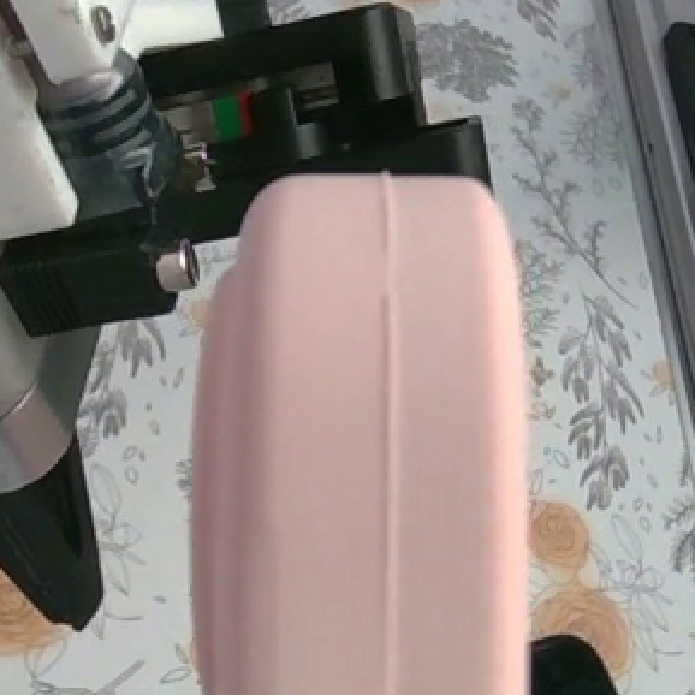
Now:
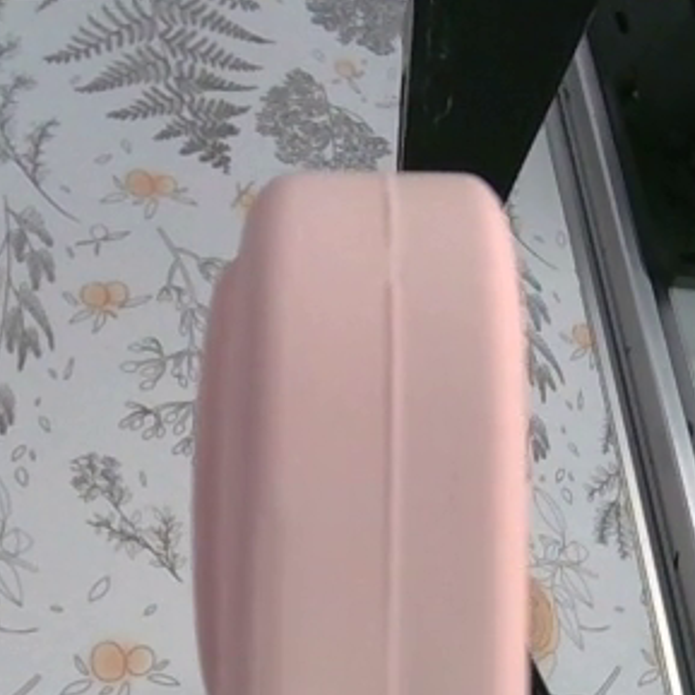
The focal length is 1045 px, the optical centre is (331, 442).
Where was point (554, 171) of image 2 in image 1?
[638, 220]
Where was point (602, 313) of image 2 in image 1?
[681, 354]
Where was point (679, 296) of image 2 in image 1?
out of view
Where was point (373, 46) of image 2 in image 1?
[469, 94]
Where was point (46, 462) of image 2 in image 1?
[155, 463]
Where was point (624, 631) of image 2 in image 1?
out of view
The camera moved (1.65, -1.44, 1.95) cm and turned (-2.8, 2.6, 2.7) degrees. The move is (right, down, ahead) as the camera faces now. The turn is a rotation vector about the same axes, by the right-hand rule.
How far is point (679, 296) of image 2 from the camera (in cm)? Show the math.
In image 1: out of view, so can't triangulate
Depth ≈ 46.6 cm
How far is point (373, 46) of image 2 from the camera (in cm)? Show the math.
In image 1: (469, 94)
Lens distortion: small
Without the rotation = (469, 94) rotated by (2.8, -2.6, -2.7) degrees = (405, 33)
Shift in x = 405 − 373 = 32 px
Pixels from centre = 405 − 331 = 74 px
Depth = (focal length × move right − pixels from centre × move ahead) / shift = (1045 × 1.65 − 74 × 1.95) / 32 = (1724.25 − 144.3) / 32 = 1579.95 / 32 = 49.4 cm
